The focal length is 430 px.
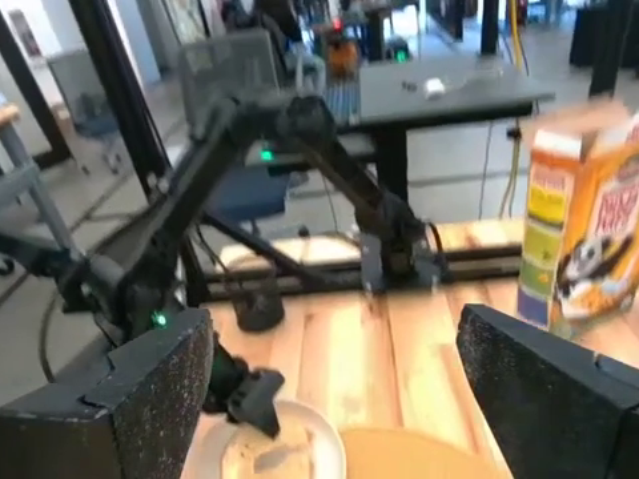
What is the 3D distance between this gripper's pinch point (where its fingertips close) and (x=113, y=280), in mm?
335

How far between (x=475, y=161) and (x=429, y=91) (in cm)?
205.2

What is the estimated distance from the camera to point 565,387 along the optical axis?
0.07 meters

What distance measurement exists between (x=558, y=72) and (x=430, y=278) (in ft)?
14.31

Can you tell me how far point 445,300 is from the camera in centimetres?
70.8

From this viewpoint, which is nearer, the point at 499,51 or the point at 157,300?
the point at 157,300

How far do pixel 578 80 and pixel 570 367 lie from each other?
465.4cm

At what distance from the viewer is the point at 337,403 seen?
57.0 cm

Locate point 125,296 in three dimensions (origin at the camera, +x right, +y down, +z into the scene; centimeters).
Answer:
(-17.8, 5.2, 38.4)

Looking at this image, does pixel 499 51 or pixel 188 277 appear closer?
pixel 188 277

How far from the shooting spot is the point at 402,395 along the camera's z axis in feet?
1.86

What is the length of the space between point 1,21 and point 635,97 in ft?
16.84

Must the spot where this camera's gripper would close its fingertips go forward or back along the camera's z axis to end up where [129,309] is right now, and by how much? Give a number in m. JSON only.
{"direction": "forward", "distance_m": 0.277}

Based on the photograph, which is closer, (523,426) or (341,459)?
(523,426)

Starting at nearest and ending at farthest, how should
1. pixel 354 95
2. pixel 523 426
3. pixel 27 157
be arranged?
pixel 523 426, pixel 354 95, pixel 27 157

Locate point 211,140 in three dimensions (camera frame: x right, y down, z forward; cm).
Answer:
(-10.7, -9.7, 41.7)

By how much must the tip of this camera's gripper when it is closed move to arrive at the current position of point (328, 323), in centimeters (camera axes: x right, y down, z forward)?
(0.8, 11.8, 58.7)

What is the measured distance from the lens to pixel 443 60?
1434mm

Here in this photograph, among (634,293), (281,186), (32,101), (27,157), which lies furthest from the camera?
(32,101)

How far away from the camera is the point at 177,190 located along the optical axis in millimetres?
411

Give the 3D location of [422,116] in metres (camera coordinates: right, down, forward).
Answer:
(0.251, -0.301, 1.066)

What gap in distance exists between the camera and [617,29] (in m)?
2.86

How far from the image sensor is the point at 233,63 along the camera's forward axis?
6.550ft

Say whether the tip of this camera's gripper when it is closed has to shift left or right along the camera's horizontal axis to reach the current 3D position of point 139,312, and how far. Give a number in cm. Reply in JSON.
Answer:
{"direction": "left", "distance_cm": 17.0}

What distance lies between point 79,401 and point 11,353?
8.138 ft

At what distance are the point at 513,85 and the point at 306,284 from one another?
797mm

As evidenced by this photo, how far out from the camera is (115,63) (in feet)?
1.84
